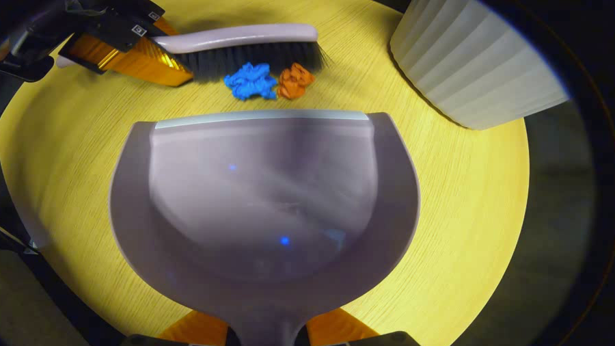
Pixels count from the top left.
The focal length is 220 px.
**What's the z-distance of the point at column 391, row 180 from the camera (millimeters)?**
167

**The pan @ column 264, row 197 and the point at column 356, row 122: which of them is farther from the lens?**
point at column 356, row 122

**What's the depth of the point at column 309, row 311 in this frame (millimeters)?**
95

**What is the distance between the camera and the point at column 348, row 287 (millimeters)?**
113

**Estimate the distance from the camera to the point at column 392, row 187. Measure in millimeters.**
163

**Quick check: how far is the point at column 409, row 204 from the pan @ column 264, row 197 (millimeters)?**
108

